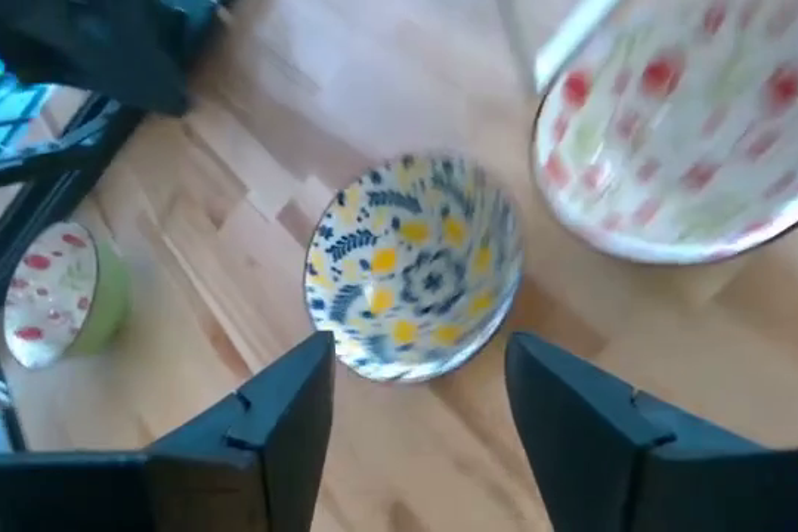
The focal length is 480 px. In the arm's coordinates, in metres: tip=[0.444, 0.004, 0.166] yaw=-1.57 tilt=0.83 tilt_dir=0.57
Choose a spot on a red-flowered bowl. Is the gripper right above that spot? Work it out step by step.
Red-flowered bowl: at (689, 135)
Where the gripper would land: (565, 389)
Error right in the picture ~ 0.076 m
Error up in the picture ~ 0.126 m
Picture right, in the arm's axes = (cos(yaw), sin(yaw)) = (cos(-1.57), sin(-1.57)) = (0.001, -1.000)
Picture up, in the arm's axes = (-sin(yaw), cos(yaw)) = (1.000, 0.001)
Move = error right * picture right + error up * picture up = 0.076 * (0.001, -1.000) + 0.126 * (1.000, 0.001) = (0.126, -0.076) m
Goal = tip + move = (0.444, 0.004) + (0.126, -0.076) = (0.570, -0.072) m
Distance to move = sqrt(0.126**2 + (-0.076)**2) = 0.147 m
Lined up (within 0.02 m)? 0.147 >= 0.02, so no
